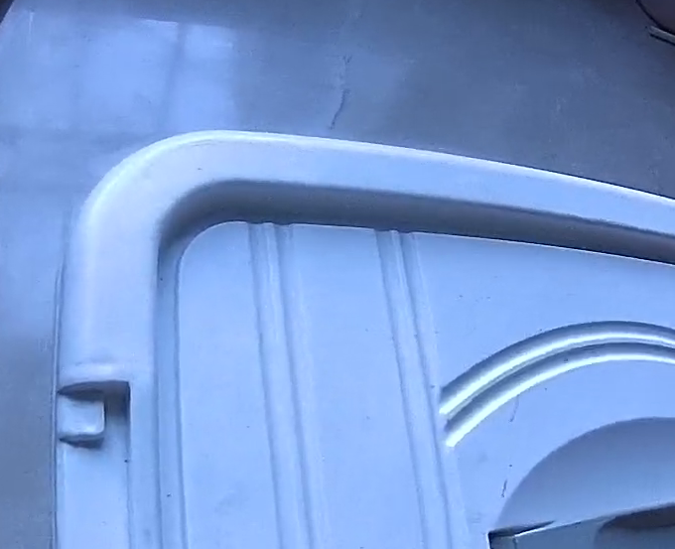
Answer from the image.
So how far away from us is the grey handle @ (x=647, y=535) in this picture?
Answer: It's 184 mm away.
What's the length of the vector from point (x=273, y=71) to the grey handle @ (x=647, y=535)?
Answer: approx 389 mm
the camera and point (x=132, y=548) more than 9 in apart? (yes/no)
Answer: No
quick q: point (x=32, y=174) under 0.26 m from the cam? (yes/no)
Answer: No
